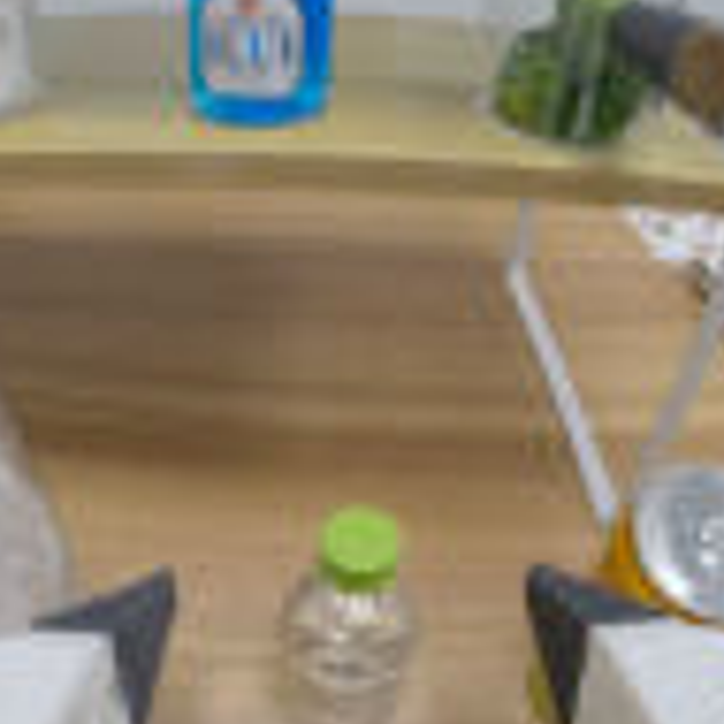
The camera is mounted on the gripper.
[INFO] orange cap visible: no
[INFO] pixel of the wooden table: (323, 362)
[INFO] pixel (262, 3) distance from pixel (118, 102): 2.5 in
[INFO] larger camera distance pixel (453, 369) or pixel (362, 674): pixel (453, 369)
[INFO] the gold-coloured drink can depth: 5.8 in
